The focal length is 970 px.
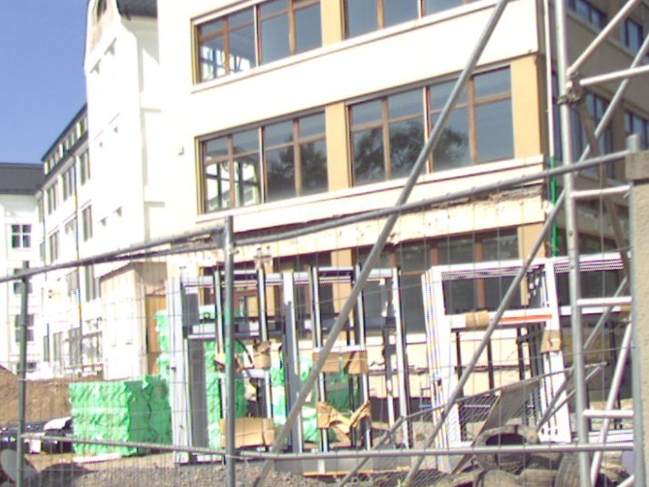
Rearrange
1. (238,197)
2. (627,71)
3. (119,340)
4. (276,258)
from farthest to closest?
(119,340)
(238,197)
(276,258)
(627,71)

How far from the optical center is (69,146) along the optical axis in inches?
2851

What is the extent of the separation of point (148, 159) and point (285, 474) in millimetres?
36477

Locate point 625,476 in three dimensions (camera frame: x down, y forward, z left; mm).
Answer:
(1767, 7549, -2319)

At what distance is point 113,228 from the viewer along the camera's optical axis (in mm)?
45889

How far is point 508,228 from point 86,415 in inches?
500

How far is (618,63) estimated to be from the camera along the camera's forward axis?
4.33 m

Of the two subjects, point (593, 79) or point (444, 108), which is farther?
point (444, 108)

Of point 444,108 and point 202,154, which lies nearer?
point 444,108

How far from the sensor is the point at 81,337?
6815 centimetres

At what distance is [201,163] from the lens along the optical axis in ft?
105

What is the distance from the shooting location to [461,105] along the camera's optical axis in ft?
16.6

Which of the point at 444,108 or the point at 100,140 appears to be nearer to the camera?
the point at 444,108

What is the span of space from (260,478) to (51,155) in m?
73.7

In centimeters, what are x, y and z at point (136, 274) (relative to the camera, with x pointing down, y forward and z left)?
(135, 4352, 856)

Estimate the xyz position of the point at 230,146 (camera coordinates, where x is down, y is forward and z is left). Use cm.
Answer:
(-304, 3163, 307)

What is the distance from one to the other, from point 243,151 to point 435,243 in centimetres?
900

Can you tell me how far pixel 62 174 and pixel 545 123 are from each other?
55.4 metres

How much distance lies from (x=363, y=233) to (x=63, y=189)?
52699 millimetres

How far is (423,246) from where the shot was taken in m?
27.0

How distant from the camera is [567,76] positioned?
4.61 m

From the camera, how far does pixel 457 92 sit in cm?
497

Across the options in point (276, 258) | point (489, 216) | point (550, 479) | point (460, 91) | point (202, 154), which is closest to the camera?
point (460, 91)
